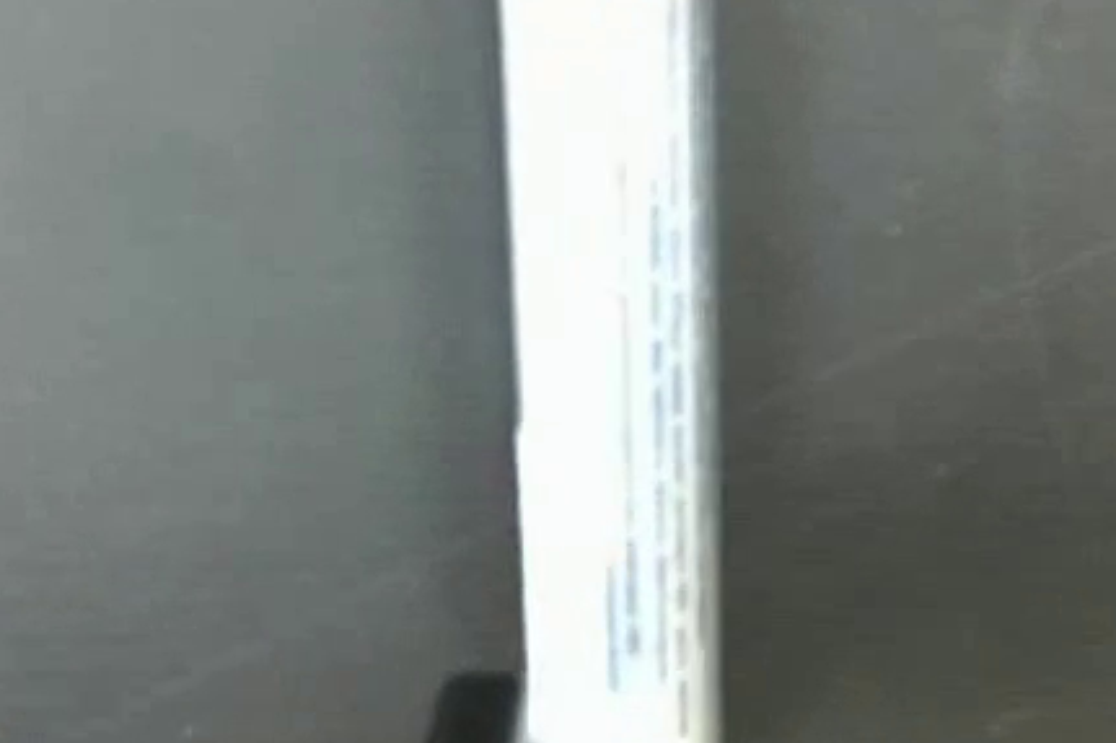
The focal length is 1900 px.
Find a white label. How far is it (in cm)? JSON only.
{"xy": [583, 374], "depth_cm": 16.7}
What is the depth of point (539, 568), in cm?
17.8
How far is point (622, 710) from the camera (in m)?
0.179
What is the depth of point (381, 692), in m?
0.195
